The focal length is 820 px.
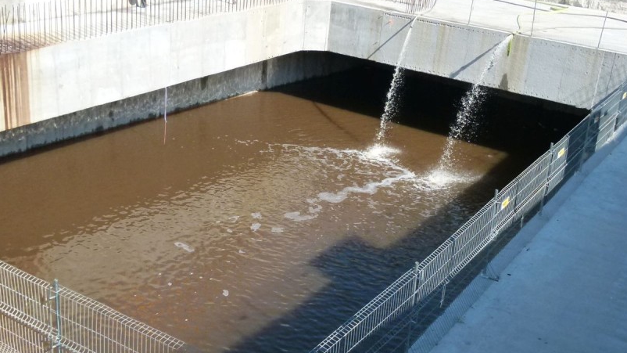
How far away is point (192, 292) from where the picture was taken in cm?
1362

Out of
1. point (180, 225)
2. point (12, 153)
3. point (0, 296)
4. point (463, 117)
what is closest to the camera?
point (0, 296)

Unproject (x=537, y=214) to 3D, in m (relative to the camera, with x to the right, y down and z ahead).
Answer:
(3.77, 0.65, 13.68)

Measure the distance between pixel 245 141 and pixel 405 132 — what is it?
4.91 meters

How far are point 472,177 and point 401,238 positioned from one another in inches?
187

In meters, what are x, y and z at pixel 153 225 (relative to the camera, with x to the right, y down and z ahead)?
(-3.13, 0.97, 16.01)

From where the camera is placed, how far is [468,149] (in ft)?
74.1

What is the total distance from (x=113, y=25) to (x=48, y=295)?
858 centimetres

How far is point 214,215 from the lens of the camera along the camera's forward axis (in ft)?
54.8

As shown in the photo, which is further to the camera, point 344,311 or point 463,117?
point 463,117

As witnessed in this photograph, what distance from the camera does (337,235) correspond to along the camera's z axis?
53.0 ft

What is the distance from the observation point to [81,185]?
699 inches

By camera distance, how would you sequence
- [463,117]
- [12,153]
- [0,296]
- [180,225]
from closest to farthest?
[0,296] < [180,225] < [12,153] < [463,117]

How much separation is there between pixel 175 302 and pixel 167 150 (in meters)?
7.68

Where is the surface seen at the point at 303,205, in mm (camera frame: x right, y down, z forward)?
(-209, 624, 17556)

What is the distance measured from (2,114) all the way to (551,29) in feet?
50.6

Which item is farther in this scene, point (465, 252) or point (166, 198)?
point (166, 198)

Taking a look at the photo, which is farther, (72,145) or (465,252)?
(72,145)

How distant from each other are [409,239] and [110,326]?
21.9ft

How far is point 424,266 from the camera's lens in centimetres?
1067

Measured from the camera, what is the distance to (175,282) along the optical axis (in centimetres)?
1392

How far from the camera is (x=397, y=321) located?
38.6 ft

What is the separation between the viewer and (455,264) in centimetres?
1170
